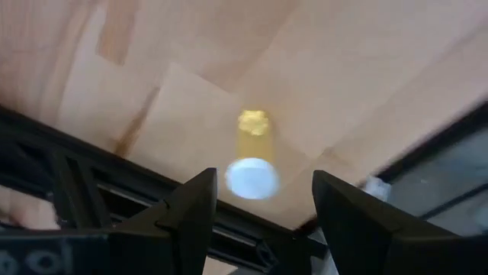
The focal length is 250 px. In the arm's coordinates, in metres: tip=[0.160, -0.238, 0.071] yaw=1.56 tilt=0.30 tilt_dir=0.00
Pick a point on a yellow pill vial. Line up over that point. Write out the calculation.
Yellow pill vial: at (252, 175)
Spot straight below the gripper: (260, 98)
Error right in the image ≈ -0.007 m
Error up in the image ≈ -0.017 m
Image right, in the arm's axes = (cos(yaw), sin(yaw)) = (cos(1.56), sin(1.56)) = (0.011, 1.000)
Image up, in the arm's axes = (-sin(yaw), cos(yaw)) = (-1.000, 0.011)
Move = error right × image right + error up × image up = -0.007 × (0.011, 1.000) + (-0.017) × (-1.000, 0.011) = (0.017, -0.007) m
Goal = tip + move = (0.160, -0.238) + (0.017, -0.007) = (0.177, -0.245) m
Length of the move = √(0.017² + (-0.007)²) = 0.018 m
Lined up already (within 0.02 m)? 0.018 < 0.02, so yes
